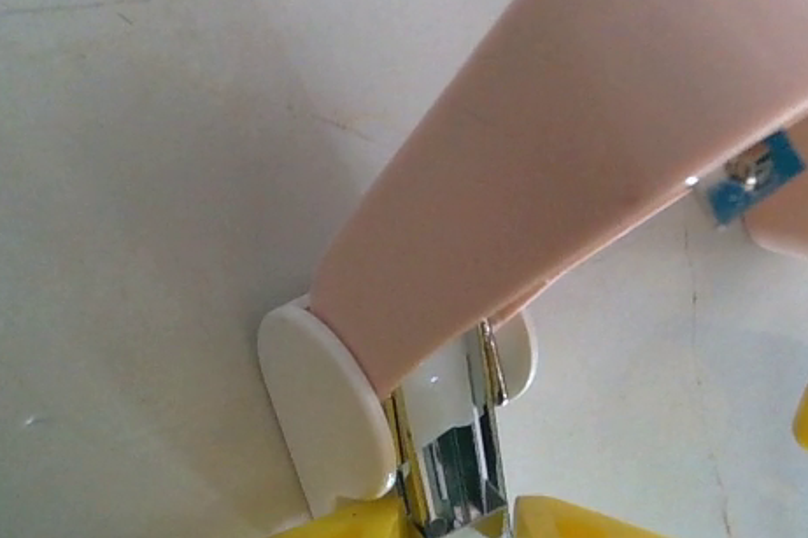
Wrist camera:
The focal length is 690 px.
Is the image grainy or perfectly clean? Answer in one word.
Grainy
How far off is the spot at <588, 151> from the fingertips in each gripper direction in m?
right 0.008, up 0.059 and back 0.024
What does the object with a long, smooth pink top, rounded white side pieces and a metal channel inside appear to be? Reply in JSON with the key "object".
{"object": "stapler"}
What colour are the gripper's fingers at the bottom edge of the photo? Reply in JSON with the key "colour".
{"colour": "yellow"}
